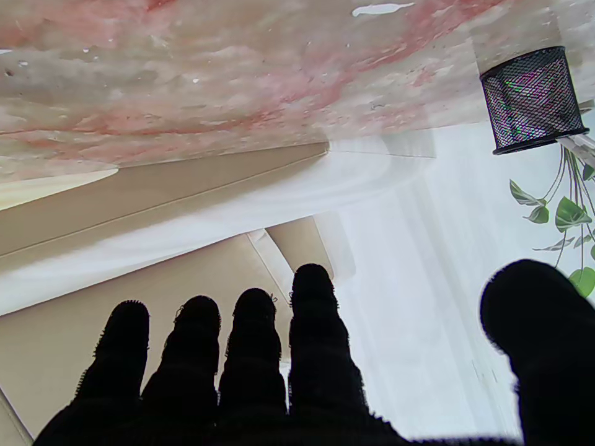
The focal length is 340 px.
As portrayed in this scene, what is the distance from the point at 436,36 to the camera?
30.0cm

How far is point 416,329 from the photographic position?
660mm

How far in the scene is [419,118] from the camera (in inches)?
24.55

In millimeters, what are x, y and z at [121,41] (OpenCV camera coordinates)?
(-107, -111, 192)

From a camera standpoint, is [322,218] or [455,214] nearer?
[322,218]

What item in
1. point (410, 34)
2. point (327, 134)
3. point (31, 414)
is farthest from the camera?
point (327, 134)

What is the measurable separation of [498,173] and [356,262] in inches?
18.30

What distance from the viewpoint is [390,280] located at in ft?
2.151

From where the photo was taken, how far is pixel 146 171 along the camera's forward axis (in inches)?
19.35

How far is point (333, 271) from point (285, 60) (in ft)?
1.307

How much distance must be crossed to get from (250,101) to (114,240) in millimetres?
278

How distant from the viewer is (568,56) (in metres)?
0.440

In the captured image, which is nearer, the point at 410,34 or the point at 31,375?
the point at 410,34

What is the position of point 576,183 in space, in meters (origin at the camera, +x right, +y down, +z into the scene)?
(0.689, -0.098, 0.941)

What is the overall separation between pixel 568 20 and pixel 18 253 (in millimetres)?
651

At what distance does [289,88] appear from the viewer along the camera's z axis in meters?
0.334

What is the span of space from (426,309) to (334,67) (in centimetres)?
52.2

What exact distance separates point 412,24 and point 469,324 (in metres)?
0.629

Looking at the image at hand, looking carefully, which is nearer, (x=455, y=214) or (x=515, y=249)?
(x=455, y=214)

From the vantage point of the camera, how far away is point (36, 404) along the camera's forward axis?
1.218 feet

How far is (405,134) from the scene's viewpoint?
0.723 meters

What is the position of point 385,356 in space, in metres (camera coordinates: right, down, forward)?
(0.149, 0.232, 0.616)

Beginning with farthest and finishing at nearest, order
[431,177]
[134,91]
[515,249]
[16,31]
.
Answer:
[515,249] → [431,177] → [134,91] → [16,31]
